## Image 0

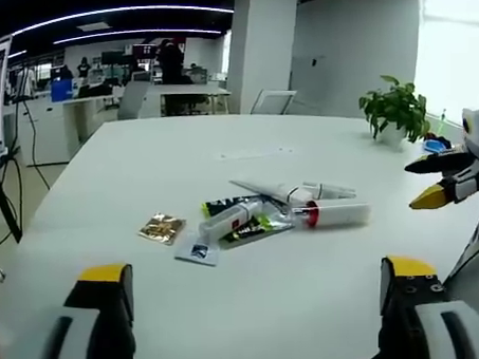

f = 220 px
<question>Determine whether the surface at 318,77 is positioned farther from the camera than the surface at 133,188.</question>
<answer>yes</answer>
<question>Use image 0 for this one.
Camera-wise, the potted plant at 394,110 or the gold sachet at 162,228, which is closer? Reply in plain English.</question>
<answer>The gold sachet is closer.</answer>
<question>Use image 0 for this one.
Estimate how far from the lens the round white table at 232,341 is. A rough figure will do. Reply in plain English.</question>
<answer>I'd say 196 millimeters.</answer>
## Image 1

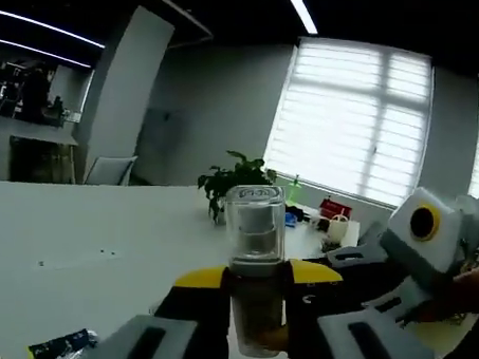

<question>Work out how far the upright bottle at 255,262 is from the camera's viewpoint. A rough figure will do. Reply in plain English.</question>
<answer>97 millimeters from the camera.</answer>
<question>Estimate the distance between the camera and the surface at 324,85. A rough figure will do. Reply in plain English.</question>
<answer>Depth: 2279 millimeters.</answer>
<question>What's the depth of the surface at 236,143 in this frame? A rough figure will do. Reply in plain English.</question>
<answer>Close to 2798 millimeters.</answer>
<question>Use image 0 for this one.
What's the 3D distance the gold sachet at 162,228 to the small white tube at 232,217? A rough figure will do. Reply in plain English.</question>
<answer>Roughly 122 millimeters in a straight line.</answer>
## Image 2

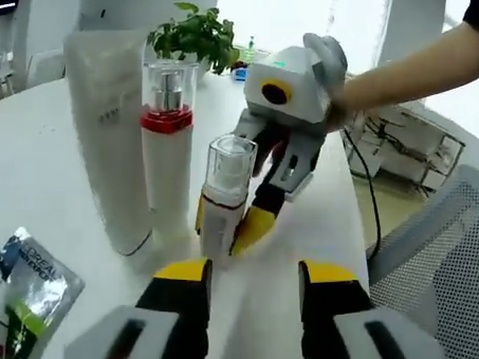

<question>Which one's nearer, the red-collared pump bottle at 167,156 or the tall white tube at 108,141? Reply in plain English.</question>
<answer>It looks like the tall white tube is nearer.</answer>
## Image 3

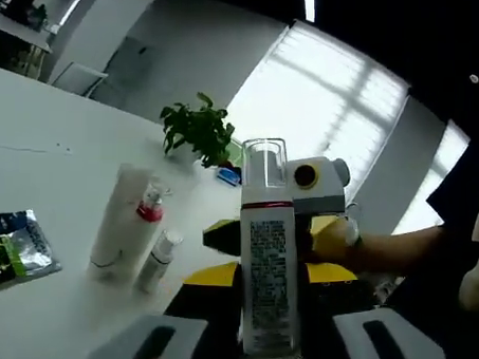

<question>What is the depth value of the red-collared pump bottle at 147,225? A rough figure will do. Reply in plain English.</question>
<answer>Approximately 286 millimeters.</answer>
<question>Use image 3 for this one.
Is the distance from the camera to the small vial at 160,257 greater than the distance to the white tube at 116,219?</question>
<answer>yes</answer>
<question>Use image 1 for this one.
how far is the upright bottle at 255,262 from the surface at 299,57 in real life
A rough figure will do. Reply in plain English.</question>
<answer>Roughly 2901 millimeters in a straight line.</answer>
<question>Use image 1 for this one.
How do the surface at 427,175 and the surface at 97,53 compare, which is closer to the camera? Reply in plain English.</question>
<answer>The surface at 427,175 sits closer.</answer>
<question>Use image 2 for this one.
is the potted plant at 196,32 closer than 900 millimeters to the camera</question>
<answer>yes</answer>
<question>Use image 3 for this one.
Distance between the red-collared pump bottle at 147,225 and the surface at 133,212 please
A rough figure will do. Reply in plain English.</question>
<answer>Around 30 millimeters, point to point.</answer>
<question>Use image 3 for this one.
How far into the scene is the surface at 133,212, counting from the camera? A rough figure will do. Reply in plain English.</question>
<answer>I'd say 266 millimeters.</answer>
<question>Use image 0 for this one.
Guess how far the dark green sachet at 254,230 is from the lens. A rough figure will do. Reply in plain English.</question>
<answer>About 365 millimeters from the camera.</answer>
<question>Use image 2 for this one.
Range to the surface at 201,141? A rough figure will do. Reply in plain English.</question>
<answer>411 millimeters.</answer>
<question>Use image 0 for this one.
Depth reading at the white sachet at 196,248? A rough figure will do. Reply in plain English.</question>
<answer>The white sachet at 196,248 sits about 324 millimeters away.</answer>
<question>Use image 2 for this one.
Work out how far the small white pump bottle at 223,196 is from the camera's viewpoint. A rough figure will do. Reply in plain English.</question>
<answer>Estimated at 150 millimeters.</answer>
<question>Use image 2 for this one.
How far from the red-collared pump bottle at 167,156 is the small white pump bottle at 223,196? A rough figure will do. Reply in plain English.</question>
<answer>It's about 52 millimeters.</answer>
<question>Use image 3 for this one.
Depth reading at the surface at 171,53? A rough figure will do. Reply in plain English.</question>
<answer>2702 millimeters, roughly.</answer>
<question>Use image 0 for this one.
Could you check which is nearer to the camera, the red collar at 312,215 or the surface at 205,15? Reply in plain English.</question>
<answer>The red collar at 312,215, by the look of it.</answer>
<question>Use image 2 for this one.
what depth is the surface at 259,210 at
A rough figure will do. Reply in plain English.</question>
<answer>Somewhere near 183 millimeters.</answer>
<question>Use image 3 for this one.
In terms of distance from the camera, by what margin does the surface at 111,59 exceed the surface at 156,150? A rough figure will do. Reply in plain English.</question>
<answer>1956 millimeters more distance.</answer>
